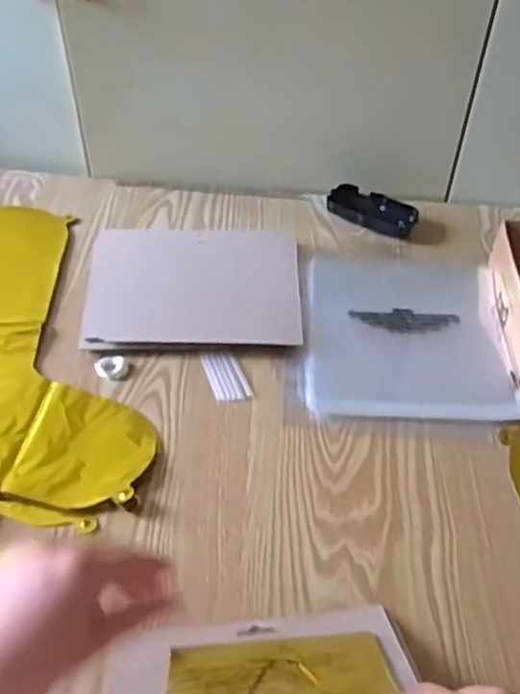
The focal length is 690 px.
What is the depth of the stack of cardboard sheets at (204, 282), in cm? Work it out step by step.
Opposite edges: (86, 293), (299, 291)
True size ≈ 22.9 cm
Size in the image = √((299 − 86)² + (293 − 291)²) = 213 px
Distance = focal length × true size / size in the image = 690 × 22.9 / 213 = 74.2 cm
